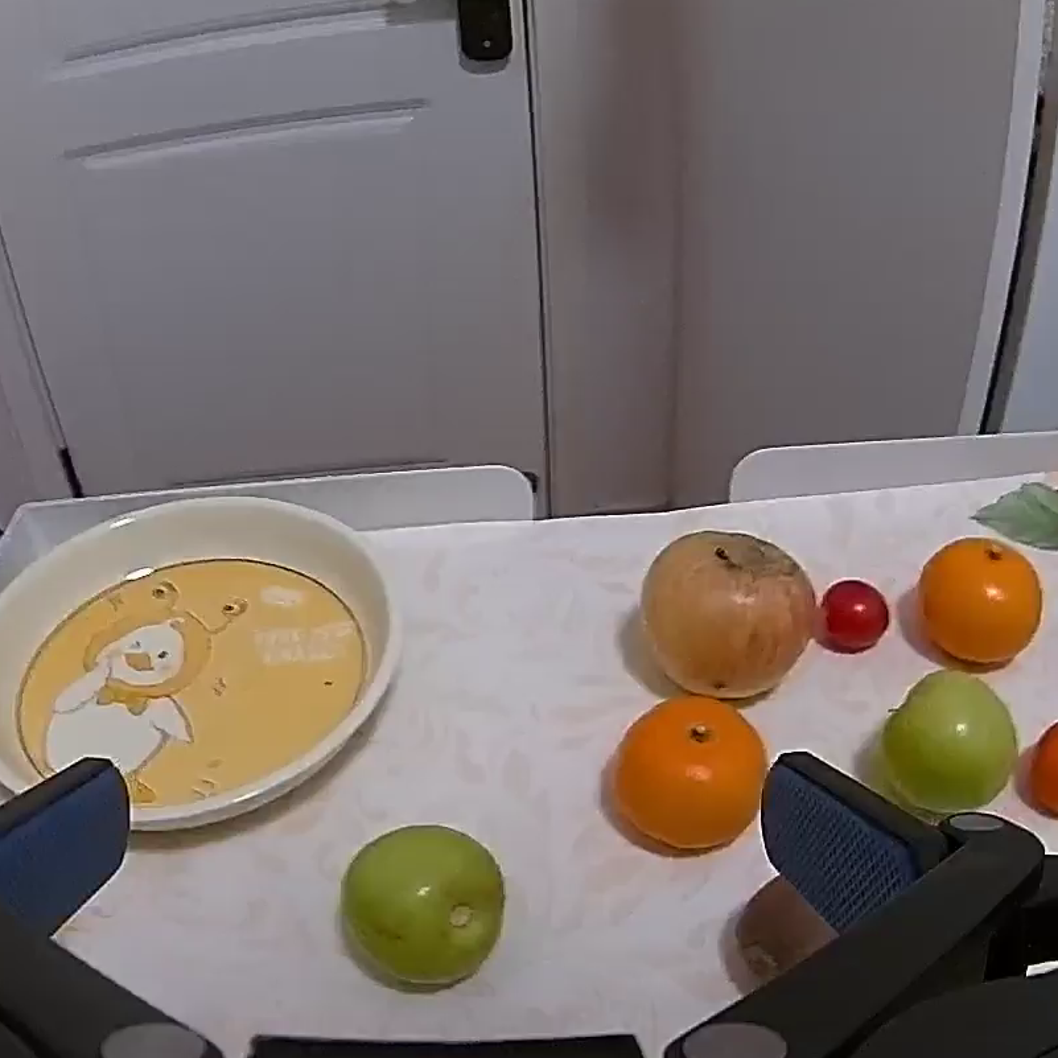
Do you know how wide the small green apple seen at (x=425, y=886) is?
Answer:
Approximately 5.2 cm
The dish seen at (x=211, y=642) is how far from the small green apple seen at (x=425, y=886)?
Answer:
Approximately 19.4 cm
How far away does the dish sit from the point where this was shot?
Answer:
Approximately 45.1 cm
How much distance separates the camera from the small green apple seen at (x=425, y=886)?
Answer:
Approximately 29.9 cm
